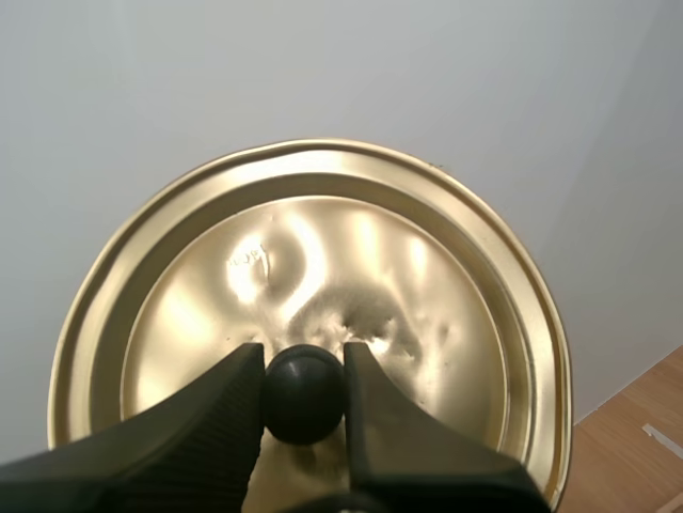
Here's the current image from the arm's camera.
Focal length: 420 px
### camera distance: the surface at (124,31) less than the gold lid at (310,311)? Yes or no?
No.

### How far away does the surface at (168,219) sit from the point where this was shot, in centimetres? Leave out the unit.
14.3

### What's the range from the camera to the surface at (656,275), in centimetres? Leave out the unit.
56.7

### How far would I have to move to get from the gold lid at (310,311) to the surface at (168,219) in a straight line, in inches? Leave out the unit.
2.3

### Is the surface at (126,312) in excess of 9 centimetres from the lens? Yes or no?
Yes.

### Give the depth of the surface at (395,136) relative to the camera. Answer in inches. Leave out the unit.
15.4

